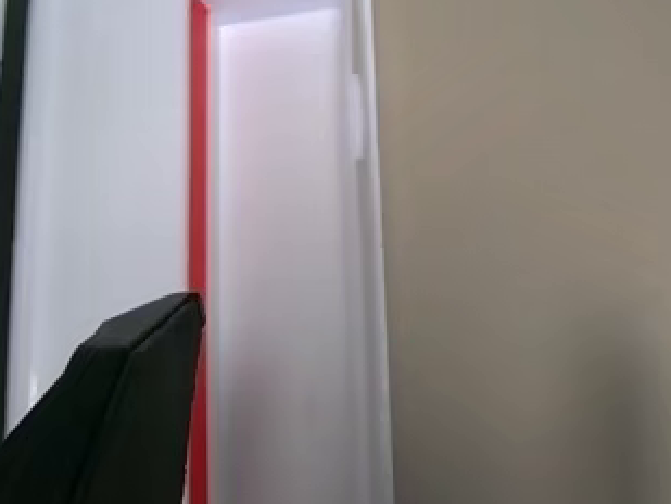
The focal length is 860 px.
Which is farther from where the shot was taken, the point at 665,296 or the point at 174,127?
the point at 174,127

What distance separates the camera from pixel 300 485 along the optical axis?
168mm

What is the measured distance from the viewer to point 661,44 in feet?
0.592

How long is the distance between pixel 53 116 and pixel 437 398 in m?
0.113

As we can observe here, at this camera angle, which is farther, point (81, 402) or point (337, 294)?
point (337, 294)

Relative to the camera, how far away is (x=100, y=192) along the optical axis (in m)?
0.198

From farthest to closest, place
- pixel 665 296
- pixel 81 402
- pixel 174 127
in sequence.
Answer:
1. pixel 174 127
2. pixel 665 296
3. pixel 81 402

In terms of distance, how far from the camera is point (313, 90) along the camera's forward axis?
0.637 ft

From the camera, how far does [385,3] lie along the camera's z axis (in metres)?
0.199

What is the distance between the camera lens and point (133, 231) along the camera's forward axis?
0.193m

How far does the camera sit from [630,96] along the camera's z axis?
179mm

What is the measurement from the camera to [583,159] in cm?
17.7

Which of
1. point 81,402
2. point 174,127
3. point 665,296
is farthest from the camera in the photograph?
point 174,127

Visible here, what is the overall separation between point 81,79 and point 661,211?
0.136 metres

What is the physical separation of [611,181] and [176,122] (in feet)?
0.320

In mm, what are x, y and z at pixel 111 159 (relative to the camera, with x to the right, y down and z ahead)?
(-51, -21, 200)

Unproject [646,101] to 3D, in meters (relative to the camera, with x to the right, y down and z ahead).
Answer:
(0.066, -0.032, 0.178)

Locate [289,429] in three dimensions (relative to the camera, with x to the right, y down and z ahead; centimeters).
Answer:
(-0.9, 3.6, 17.2)

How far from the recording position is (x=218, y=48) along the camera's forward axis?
0.663 ft

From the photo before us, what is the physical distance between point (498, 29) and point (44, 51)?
0.109 metres

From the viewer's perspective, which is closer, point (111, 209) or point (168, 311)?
point (168, 311)

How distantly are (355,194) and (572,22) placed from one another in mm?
61
